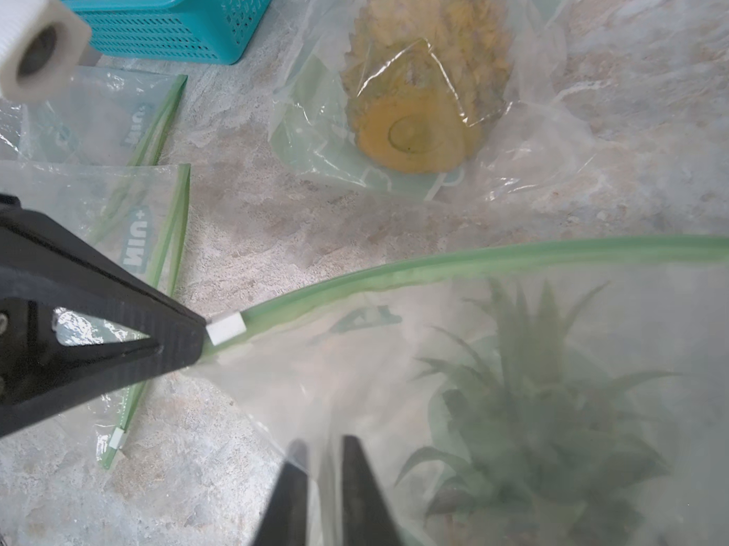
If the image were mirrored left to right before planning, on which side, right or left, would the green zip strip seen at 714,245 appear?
Left
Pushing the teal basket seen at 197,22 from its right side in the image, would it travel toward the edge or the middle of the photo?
The edge
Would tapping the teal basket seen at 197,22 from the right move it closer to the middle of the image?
No
